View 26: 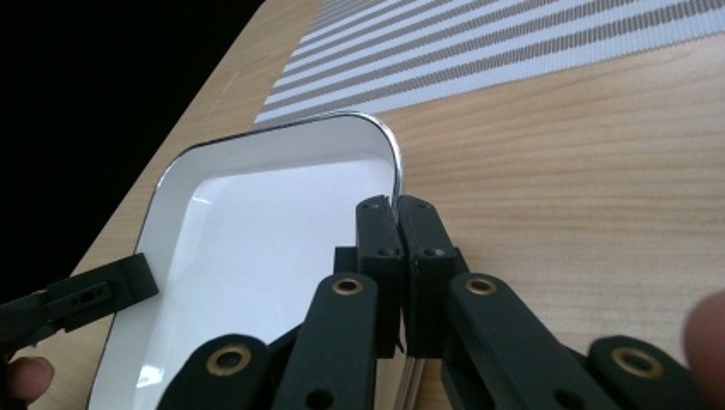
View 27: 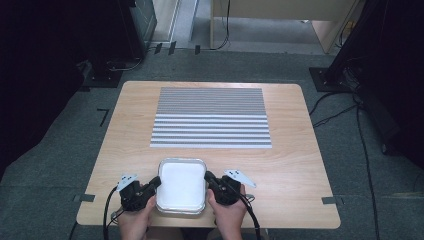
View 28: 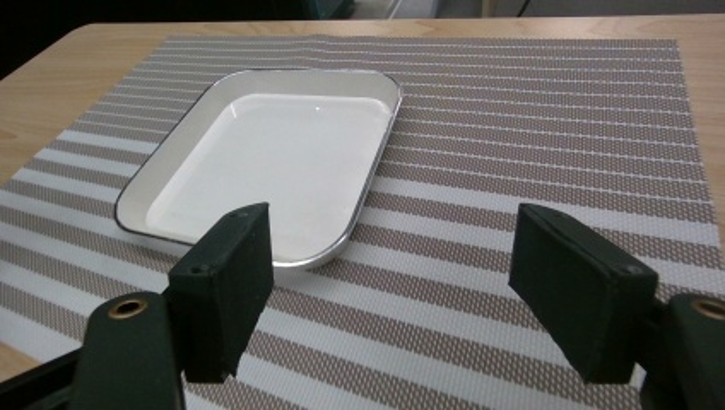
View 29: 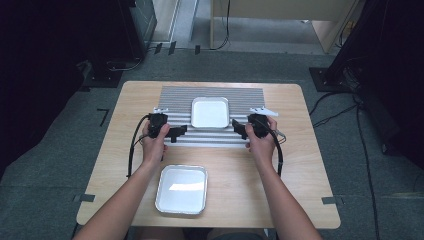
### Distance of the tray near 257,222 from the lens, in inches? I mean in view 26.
7.5

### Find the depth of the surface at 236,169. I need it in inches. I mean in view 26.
8.2

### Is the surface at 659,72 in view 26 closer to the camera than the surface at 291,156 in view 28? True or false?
True

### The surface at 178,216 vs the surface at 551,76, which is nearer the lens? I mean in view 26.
surface at 551,76

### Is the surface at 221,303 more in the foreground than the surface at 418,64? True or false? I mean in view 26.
True

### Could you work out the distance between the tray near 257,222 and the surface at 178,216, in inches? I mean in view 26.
2.2

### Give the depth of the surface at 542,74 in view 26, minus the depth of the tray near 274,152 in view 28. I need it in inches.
-2.6

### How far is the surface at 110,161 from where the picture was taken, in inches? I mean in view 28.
11.0

